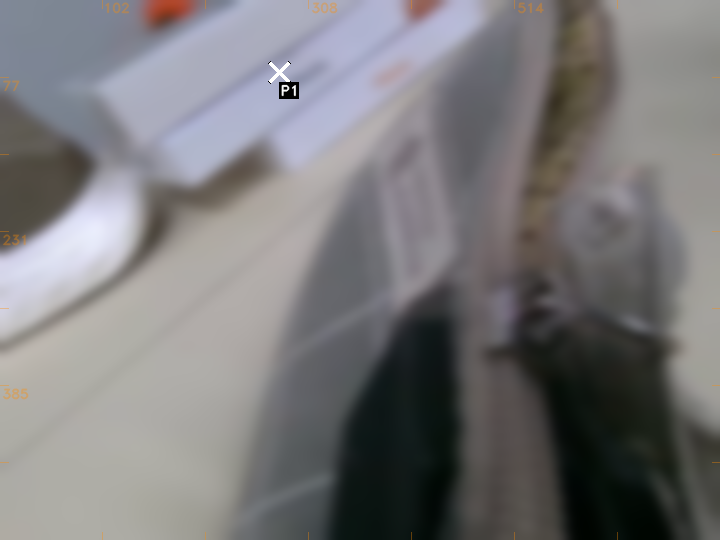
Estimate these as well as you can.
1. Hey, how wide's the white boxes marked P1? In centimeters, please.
Approx. 2.5 centimetres.
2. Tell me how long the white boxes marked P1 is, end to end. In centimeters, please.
Approx. 17.6 centimetres.
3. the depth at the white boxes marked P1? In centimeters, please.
Approx. 30.4 centimetres.
